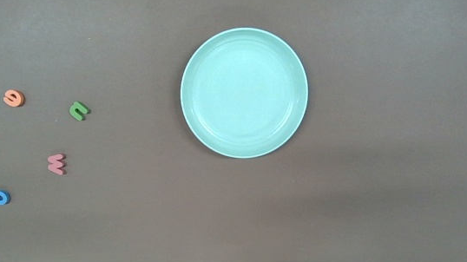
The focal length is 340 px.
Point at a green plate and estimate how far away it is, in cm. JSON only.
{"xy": [244, 92], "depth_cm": 53.8}
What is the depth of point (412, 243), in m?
0.634
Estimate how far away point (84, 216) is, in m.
0.592
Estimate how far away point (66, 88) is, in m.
0.530
